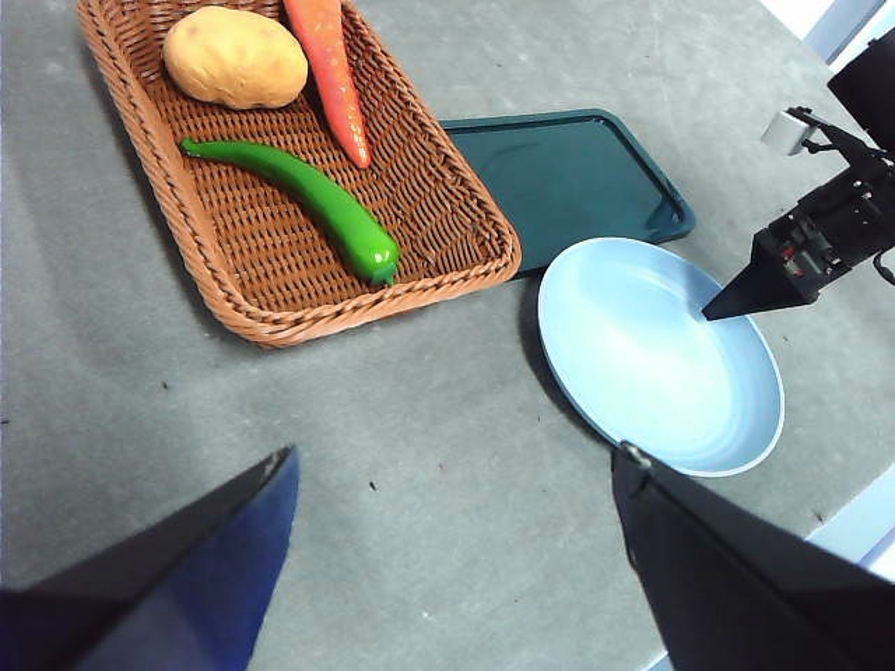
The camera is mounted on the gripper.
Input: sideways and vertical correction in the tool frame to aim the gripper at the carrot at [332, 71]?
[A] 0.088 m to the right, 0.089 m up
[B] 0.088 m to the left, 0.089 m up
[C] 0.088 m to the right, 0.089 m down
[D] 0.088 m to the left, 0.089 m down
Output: B
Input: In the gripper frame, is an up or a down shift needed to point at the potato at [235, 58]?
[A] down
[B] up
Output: B
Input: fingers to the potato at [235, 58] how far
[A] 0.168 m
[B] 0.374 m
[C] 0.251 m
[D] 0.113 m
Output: B
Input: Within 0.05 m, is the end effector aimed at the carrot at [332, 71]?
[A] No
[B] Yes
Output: A
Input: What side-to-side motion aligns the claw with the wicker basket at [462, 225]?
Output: 0.003 m to the right
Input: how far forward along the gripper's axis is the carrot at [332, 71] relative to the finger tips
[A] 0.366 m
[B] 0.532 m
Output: A
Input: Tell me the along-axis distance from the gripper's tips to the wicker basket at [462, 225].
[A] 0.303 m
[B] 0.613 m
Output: A
